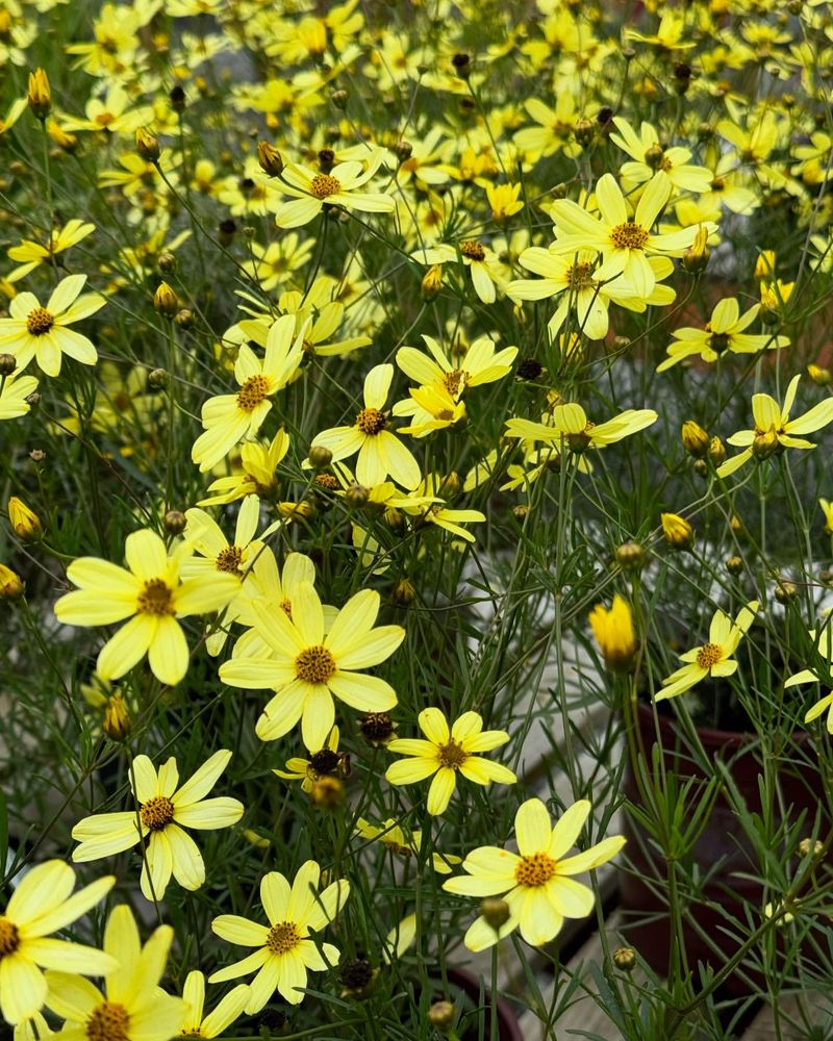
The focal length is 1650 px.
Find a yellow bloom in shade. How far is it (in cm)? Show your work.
Position in the image: (316, 663)
Endpoints: (232, 686), (399, 626)
Apparent span = √((399 - 232)² + (686 - 626)²) = 177 px
Actual span ≈ 4.7 cm
Distance = focal length × actual span / apparent span = 1650 × 4.7 / 177 = 43.8 cm
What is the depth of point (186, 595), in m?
0.407
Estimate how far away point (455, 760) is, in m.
0.451
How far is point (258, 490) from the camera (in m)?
0.479
